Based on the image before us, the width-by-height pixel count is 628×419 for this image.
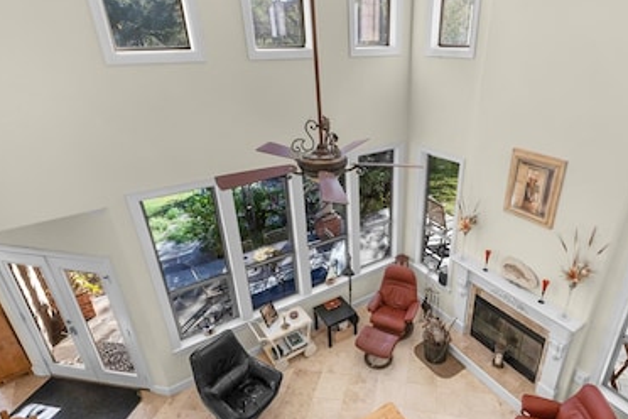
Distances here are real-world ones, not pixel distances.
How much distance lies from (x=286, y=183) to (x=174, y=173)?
1.49m

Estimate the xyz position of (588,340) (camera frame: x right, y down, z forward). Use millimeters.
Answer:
(3185, 1513, 4428)

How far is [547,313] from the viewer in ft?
15.0

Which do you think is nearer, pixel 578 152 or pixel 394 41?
pixel 578 152

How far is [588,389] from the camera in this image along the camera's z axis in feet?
13.4

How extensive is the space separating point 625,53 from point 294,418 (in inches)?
213

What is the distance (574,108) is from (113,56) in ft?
14.9

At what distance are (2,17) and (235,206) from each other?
279cm

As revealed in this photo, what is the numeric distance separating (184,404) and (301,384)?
4.95ft

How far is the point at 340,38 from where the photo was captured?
5.45 metres

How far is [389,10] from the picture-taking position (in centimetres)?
582

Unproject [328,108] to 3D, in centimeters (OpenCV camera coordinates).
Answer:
(25, -133, 569)

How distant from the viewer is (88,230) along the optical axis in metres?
5.16

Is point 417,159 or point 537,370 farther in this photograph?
point 417,159

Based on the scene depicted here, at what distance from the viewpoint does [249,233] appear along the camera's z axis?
6.04 m

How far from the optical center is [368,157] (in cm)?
648

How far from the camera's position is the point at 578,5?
12.3ft

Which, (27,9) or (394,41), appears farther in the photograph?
(394,41)

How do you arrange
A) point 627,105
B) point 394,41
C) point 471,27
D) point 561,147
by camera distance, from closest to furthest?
point 627,105, point 561,147, point 471,27, point 394,41

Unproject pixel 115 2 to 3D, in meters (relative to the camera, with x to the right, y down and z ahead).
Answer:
(-1.80, -1.94, 4.40)

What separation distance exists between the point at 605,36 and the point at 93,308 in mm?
6692

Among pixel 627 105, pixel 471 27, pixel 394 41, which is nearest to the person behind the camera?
pixel 627 105

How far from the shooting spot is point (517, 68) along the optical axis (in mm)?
4449
